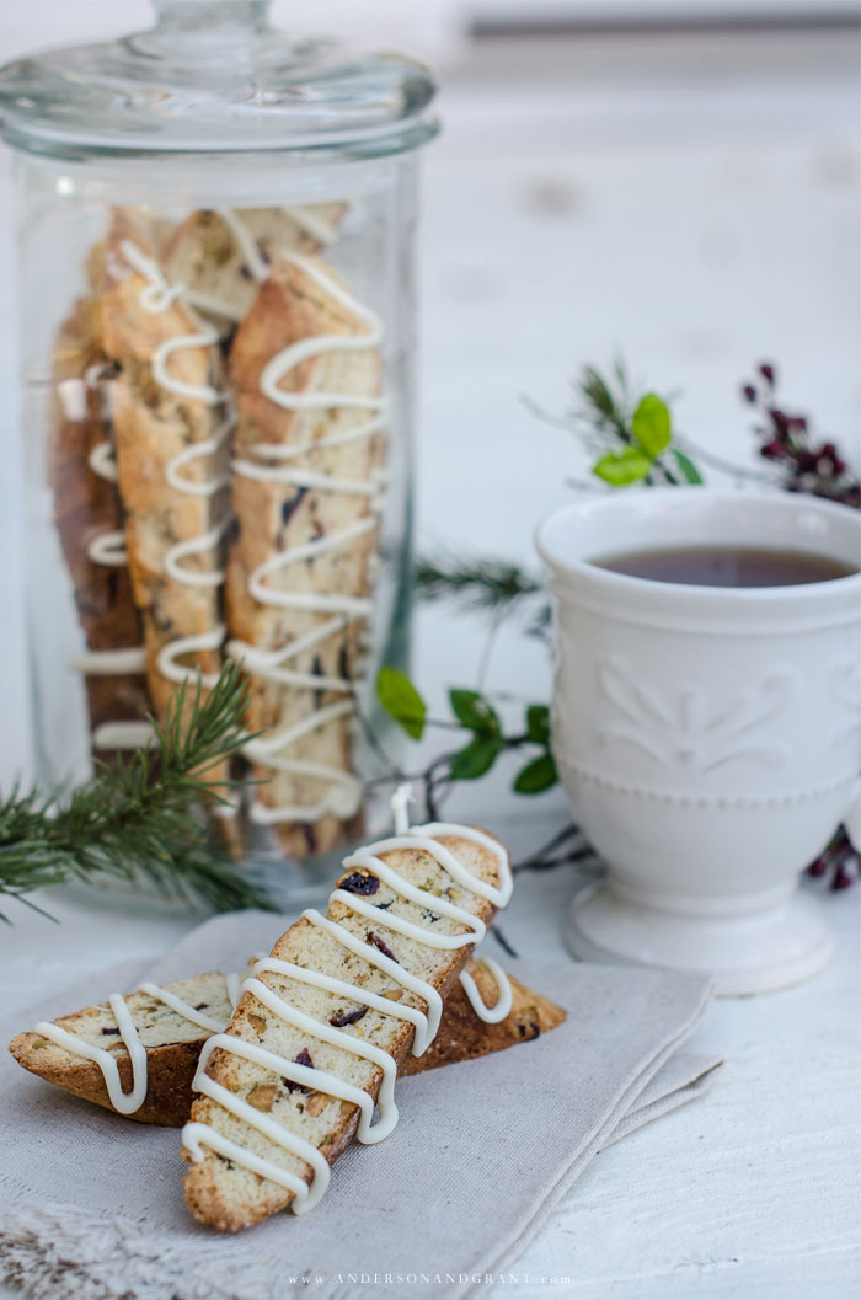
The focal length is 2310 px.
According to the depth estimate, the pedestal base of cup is 58.6 cm from the camera.
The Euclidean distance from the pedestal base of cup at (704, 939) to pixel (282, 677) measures 12.9 cm.
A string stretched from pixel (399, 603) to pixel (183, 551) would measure 7.8 cm.
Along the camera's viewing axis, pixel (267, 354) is 59.2 cm out.
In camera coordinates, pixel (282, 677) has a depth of 60.9 cm.
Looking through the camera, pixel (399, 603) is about 64.9 cm away.
